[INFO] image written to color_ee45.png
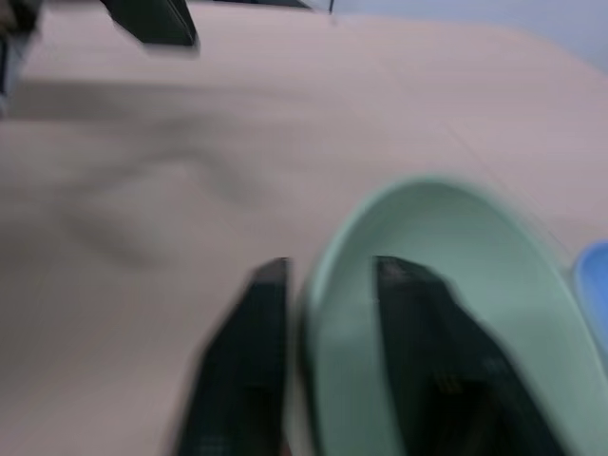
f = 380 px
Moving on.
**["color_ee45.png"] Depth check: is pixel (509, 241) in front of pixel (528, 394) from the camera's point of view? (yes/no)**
No.

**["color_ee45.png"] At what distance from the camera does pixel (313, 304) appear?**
About 7.9 centimeters.

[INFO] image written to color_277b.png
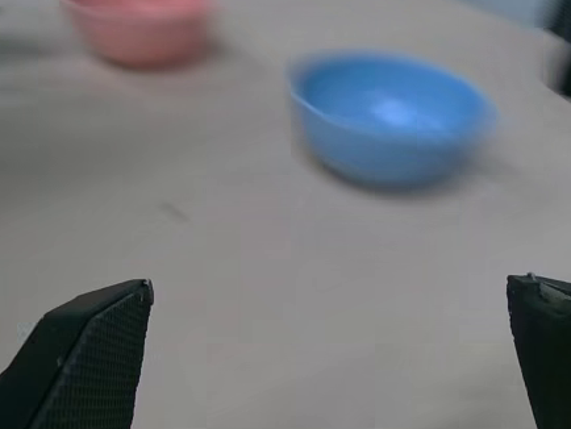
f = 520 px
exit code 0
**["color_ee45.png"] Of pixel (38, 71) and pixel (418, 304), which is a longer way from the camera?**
Looks like pixel (38, 71).

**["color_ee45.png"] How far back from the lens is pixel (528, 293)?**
Close to 16.4 centimeters.

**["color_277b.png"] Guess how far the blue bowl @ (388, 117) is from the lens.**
39.5 centimeters or so.

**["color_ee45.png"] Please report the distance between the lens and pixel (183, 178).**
It's about 27.1 centimeters away.

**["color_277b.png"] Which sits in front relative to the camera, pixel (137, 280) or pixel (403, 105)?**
The closer one is pixel (137, 280).

